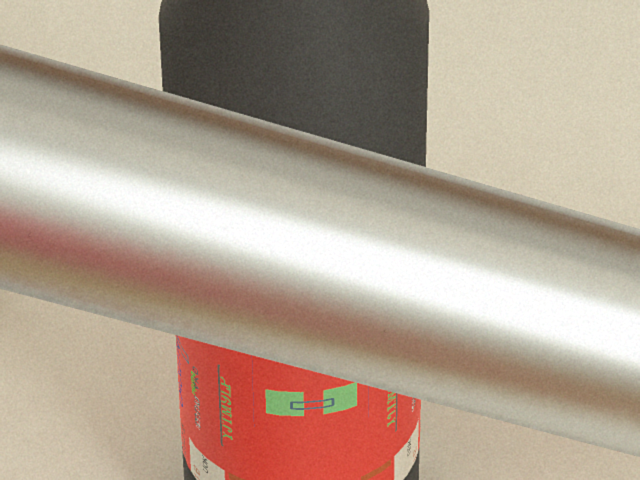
Operator: What's the camera depth reading for the surface at (401, 400)? No need to be exact.
Robot: approx. 39 inches
Operator: Could you work out the distance between the surface at (588, 185) and the surface at (446, 312)? No need to be exact.
Robot: approx. 25 inches
Operator: Can you measure the surface at (401, 400) to the surface at (310, 60)? No need to be exact.
Robot: approx. 6 inches
Operator: What's the spatial distance between the surface at (260, 63) and the surface at (630, 370)? No need to be exact.
Robot: approx. 12 inches
Operator: Camera-to-surface at (446, 312) range? No need to be exact.
Robot: approx. 23 inches
Operator: What's the camera depth reading for the surface at (630, 370)? No need to be exact.
Robot: approx. 24 inches
